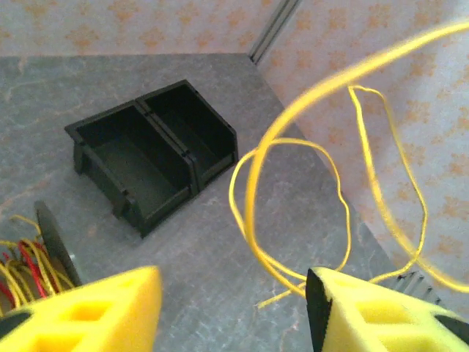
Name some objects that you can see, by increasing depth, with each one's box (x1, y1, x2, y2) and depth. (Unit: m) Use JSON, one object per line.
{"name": "red wire", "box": [18, 241, 47, 298], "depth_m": 0.218}
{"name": "black plastic bin", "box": [65, 103, 197, 237], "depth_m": 0.489}
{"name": "black plastic bin", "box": [137, 80, 238, 189], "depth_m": 0.574}

